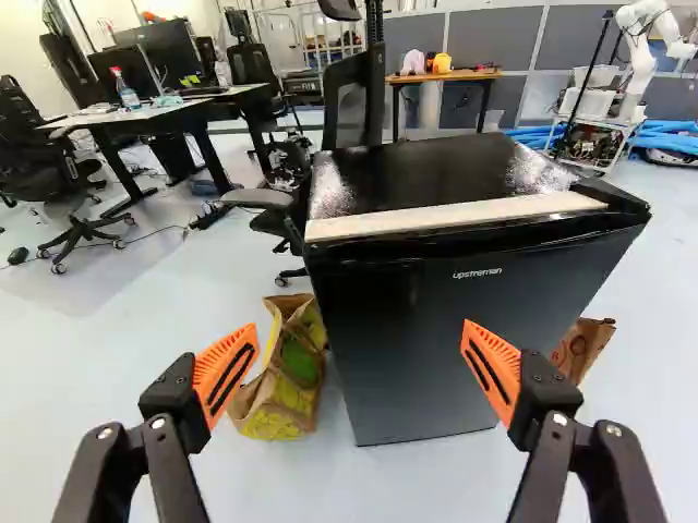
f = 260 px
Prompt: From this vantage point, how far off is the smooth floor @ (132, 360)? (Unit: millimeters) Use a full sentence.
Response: The z-distance from the camera to the smooth floor @ (132, 360) is 1122 mm.

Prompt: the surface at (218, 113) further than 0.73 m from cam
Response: Yes

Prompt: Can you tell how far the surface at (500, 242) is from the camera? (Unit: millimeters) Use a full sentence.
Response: The range from the camera to the surface at (500, 242) is 335 mm.

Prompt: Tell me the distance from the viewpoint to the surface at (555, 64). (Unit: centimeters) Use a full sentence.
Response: In camera coordinates, the surface at (555, 64) has a depth of 238.2 cm.

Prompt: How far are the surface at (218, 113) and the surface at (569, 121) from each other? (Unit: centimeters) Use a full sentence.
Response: The surface at (569, 121) lies at a distance from the surface at (218, 113) of about 265.3 cm.

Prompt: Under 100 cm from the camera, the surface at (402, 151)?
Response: Yes

